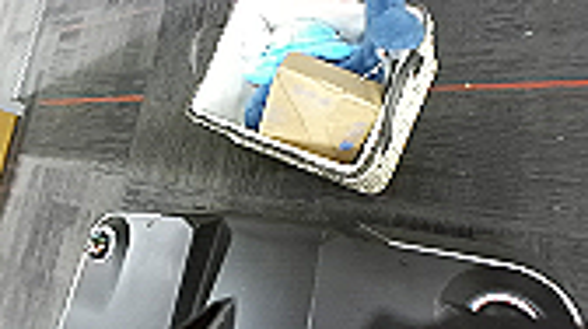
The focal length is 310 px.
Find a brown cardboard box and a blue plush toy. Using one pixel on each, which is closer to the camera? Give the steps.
Brown cardboard box: pixel (323, 106), depth ≈ 46.5 cm
Blue plush toy: pixel (393, 29), depth ≈ 40.9 cm
Depths: 40.9 < 46.5
Closer to the camera: blue plush toy
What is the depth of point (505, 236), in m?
0.489
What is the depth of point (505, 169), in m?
0.506
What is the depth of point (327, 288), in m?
0.331
